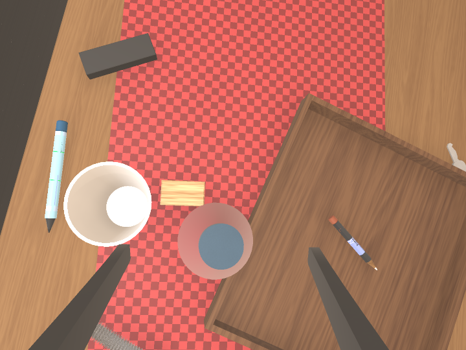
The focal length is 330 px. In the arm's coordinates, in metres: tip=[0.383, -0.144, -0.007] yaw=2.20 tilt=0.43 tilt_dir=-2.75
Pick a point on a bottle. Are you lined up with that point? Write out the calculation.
Bottle: pixel (215, 241)
Spot straight below the gripper: (209, 239)
Error right in the picture ≈ 0.004 m
Error up in the picture ≈ -0.002 m
Picture right, in the arm's axes = (cos(yaw), sin(yaw)) = (cos(2.20), sin(2.20)) = (-0.589, 0.808)
Picture up, in the arm's axes = (-sin(yaw), cos(yaw)) = (-0.808, -0.589)
Move = error right · picture right + error up · picture up = 0.004 · (-0.589, 0.808) + (-0.002) · (-0.808, -0.589) = (-0.001, 0.004) m
Target = tip + move = (0.383, -0.144) + (-0.001, 0.004) = (0.382, -0.140) m
Length of the move = √((-0.001)² + 0.004²) = 0.004 m
Lined up (within 0.02 m)? 0.004 < 0.02, so yes
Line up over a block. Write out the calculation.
Block: pixel (182, 193)
Spot straight below the gripper: (209, 239)
Error right in the picture ≈ -0.024 m
Error up in the picture ≈ 0.041 m
Picture right, in the arm's axes = (cos(yaw), sin(yaw)) = (cos(2.20), sin(2.20)) = (-0.589, 0.808)
Picture up, in the arm's axes = (-sin(yaw), cos(yaw)) = (-0.808, -0.589)
Move = error right · picture right + error up · picture up = -0.024 · (-0.589, 0.808) + 0.041 · (-0.808, -0.589) = (-0.019, -0.044) m
Target = tip + move = (0.383, -0.144) + (-0.019, -0.044) = (0.364, -0.188) m
Length of the move = √((-0.019)² + (-0.044)²) = 0.048 m
Lined up already (within 0.02 m)? 0.048 ≥ 0.02, so no
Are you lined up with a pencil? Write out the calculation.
Pencil: pixel (351, 240)
Spot straight below the gripper: (209, 239)
Error right in the picture ≈ 0.182 m
Error up in the picture ≈ -0.010 m
Picture right, in the arm's axes = (cos(yaw), sin(yaw)) = (cos(2.20), sin(2.20)) = (-0.589, 0.808)
Picture up, in the arm's axes = (-sin(yaw), cos(yaw)) = (-0.808, -0.589)
Move = error right · picture right + error up · picture up = 0.182 · (-0.589, 0.808) + (-0.010) · (-0.808, -0.589) = (-0.099, 0.153) m
Target = tip + move = (0.383, -0.144) + (-0.099, 0.153) = (0.284, 0.009) m
Length of the move = √((-0.099)² + 0.153²) = 0.182 m
Lined up (within 0.02 m)? 0.182 ≥ 0.02, so no
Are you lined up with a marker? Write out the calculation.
Marker: pixel (55, 173)
Spot straight below the gripper: (209, 239)
Error right in the picture ≈ -0.165 m
Error up in the picture ≈ 0.060 m
Picture right, in the arm's axes = (cos(yaw), sin(yaw)) = (cos(2.20), sin(2.20)) = (-0.589, 0.808)
Picture up, in the arm's axes = (-sin(yaw), cos(yaw)) = (-0.808, -0.589)
Move = error right · picture right + error up · picture up = -0.165 · (-0.589, 0.808) + 0.060 · (-0.808, -0.589) = (0.049, -0.169) m
Target = tip + move = (0.383, -0.144) + (0.049, -0.169) = (0.432, -0.313) m
Length of the move = √(0.049² + (-0.169)²) = 0.176 m
Lined up (within 0.02 m)? 0.176 ≥ 0.02, so no
